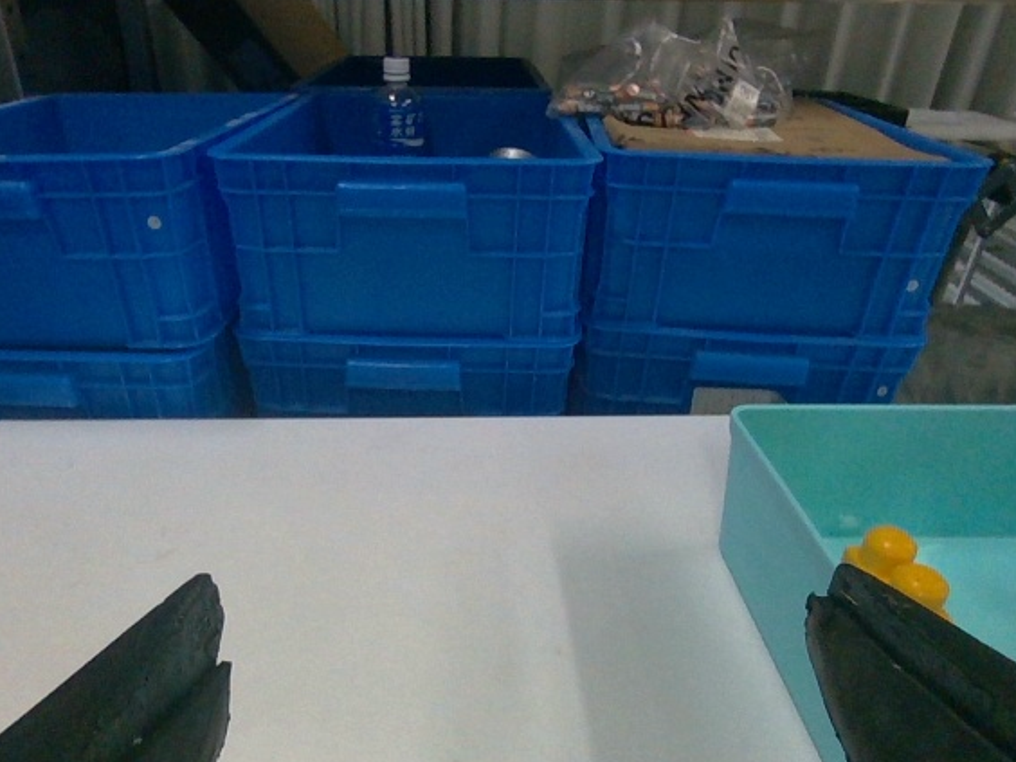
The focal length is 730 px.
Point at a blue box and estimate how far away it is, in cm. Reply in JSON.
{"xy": [719, 240], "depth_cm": 62.6}
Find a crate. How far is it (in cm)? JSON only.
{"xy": [454, 240], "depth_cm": 59.5}
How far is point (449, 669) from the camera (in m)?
0.393
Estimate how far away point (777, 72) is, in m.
0.834
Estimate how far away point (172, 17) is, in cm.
128.8
